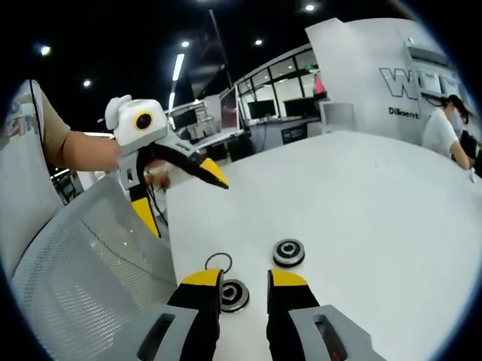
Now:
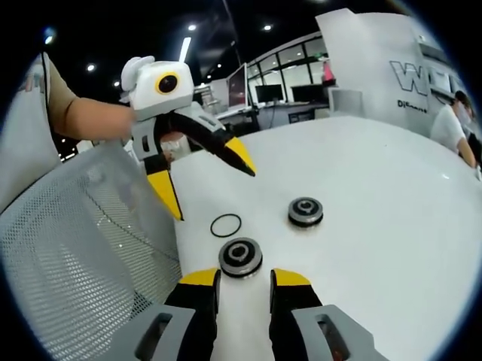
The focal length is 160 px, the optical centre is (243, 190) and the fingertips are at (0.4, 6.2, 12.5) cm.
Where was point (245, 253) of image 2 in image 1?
[234, 293]
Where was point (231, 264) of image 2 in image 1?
[223, 302]
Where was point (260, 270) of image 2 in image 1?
[248, 304]
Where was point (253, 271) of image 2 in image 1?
[242, 307]
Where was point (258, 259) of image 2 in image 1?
[245, 297]
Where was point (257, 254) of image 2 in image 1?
[244, 293]
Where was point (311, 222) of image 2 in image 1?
[295, 263]
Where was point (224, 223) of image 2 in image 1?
[217, 262]
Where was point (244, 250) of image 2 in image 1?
[233, 291]
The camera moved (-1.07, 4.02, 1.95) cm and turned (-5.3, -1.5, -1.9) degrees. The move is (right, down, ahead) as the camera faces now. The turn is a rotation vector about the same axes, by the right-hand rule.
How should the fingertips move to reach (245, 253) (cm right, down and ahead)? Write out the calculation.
In image 1: (234, 293)
Lens distortion: too large to triangulate
Depth by eye: about 13.8 cm
Right of the camera: about 0.3 cm
Down from the camera: about 5.7 cm
Offset = (right, down, depth) - fingertips = (0.3, 5.7, 13.8) - (0.4, 6.2, 12.5) = (-0.1, -0.5, 1.3) cm
Between the fingers? maybe
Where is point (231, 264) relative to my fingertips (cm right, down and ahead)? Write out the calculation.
In image 1: (223, 302)
Lens distortion: too large to triangulate
Depth by eye: about 13.3 cm
Right of the camera: about -1.0 cm
Down from the camera: about 6.6 cm
Offset = (right, down, depth) - fingertips = (-1.0, 6.6, 13.3) - (0.4, 6.2, 12.5) = (-1.4, 0.4, 0.8) cm
Between the fingers? maybe
